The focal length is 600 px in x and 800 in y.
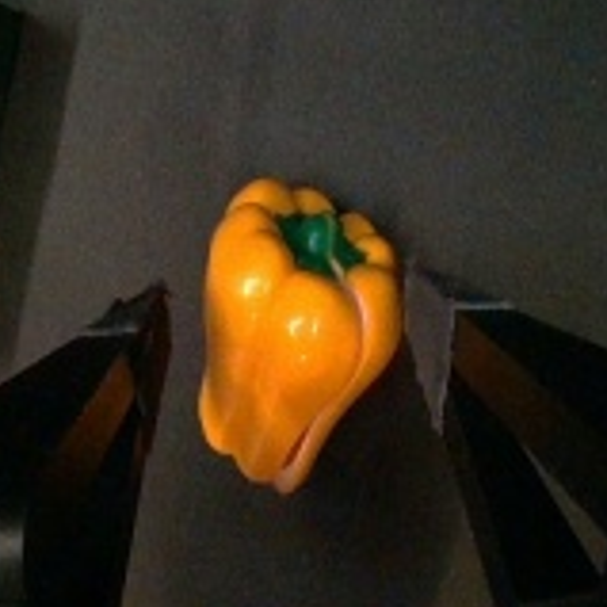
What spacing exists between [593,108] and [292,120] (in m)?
0.091

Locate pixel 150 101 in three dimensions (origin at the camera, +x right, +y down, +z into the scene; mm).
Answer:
(-49, -49, 186)

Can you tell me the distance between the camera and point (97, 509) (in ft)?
0.366

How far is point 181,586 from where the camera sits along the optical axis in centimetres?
21.5

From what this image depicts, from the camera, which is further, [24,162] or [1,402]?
[24,162]

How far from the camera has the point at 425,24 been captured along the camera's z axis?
0.181 metres

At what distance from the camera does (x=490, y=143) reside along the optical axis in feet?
0.610

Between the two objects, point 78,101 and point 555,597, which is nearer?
point 555,597

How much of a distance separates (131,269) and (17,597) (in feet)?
0.435

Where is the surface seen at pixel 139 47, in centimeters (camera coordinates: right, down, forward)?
(-5.2, -6.1, 18.4)

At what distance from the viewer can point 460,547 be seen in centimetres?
20.9

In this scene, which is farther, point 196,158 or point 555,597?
point 196,158

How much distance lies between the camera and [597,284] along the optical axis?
19.2cm

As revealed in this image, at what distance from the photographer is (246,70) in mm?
184

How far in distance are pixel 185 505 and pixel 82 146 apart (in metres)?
0.098

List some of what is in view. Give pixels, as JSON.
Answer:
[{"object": "pepper", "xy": [288, 326]}]

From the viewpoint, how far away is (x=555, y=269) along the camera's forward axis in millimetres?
191
